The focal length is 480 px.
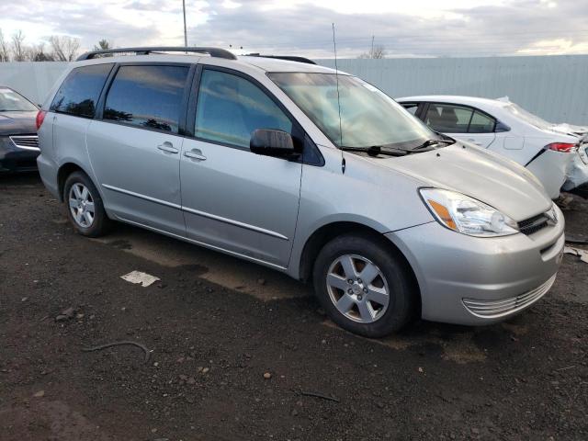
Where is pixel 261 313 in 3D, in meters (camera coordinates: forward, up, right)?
(3.60, -0.71, -0.25)

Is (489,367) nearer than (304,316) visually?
Yes

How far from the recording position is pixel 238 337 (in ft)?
10.7

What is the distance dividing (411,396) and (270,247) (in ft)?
4.76

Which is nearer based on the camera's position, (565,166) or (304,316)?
(304,316)

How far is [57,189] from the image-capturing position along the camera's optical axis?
17.2ft

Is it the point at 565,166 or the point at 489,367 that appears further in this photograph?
the point at 565,166

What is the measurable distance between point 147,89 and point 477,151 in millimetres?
2937

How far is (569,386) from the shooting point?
2785 millimetres

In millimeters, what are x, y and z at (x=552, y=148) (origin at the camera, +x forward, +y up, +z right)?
(5801, 879, 3150)

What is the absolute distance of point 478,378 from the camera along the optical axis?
2.87 meters

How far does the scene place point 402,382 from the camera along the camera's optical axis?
9.25 ft

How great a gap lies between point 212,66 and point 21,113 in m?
6.24

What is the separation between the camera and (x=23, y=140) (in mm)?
7543

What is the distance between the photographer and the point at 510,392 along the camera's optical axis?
8.98 feet

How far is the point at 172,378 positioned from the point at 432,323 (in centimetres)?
186

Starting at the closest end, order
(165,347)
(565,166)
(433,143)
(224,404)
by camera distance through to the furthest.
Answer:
(224,404) < (165,347) < (433,143) < (565,166)

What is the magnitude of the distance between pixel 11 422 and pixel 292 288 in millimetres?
2174

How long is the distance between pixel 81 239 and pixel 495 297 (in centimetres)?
420

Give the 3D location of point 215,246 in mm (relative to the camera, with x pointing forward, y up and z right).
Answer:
(3967, -218, -654)

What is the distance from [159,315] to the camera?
3.56 meters

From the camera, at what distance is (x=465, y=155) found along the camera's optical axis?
3697 millimetres

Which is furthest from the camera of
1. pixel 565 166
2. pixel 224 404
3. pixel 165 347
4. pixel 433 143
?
pixel 565 166
